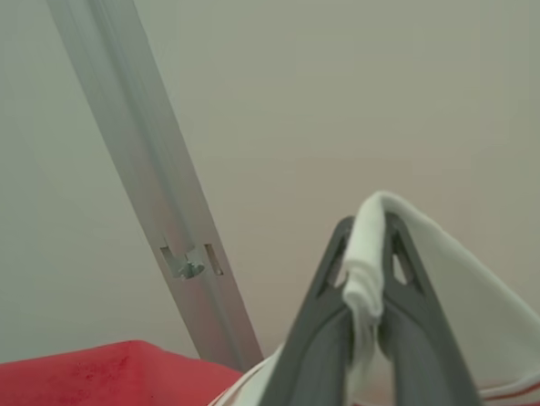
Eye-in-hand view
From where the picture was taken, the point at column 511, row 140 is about 322 millimeters away.
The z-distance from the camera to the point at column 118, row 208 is 468 millimeters.
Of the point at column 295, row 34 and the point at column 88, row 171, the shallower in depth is the point at column 295, row 34.
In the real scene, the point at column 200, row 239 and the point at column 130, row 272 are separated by 94 millimeters, point to point.
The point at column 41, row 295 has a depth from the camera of 548 millimeters.
